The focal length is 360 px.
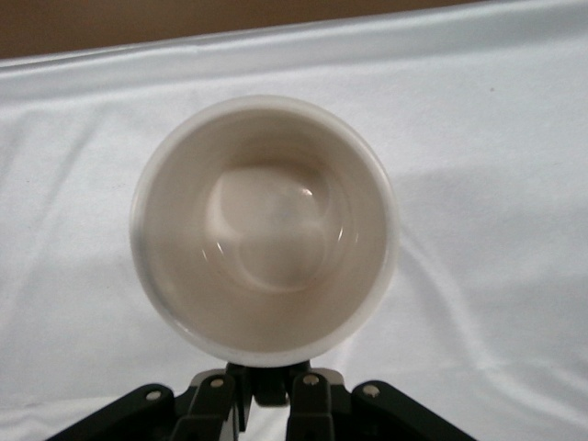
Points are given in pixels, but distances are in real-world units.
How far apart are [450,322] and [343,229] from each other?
199 millimetres

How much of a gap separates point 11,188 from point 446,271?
44.6 cm

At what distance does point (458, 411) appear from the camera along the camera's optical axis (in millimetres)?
329

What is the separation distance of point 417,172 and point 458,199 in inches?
1.79

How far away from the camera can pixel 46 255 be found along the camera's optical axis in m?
0.366

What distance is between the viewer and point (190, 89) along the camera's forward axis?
0.348 metres

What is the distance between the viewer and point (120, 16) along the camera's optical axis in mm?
355

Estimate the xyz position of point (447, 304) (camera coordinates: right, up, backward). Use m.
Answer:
(0.141, -0.077, -0.329)

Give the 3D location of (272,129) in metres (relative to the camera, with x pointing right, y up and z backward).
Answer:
(-0.010, 0.040, -0.152)

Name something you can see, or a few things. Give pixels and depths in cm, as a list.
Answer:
- mug (267, 231): 20.3 cm
- cloth (496, 138): 32.2 cm

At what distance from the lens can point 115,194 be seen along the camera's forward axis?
0.357m

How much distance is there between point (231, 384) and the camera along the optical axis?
4.57 inches

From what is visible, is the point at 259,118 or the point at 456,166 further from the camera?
the point at 456,166

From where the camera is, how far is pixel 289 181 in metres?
0.198

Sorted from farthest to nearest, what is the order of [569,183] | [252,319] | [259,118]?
1. [569,183]
2. [252,319]
3. [259,118]

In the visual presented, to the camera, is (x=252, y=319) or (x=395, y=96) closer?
(x=252, y=319)

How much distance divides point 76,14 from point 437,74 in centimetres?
36.4

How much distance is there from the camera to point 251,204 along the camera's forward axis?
0.657 ft
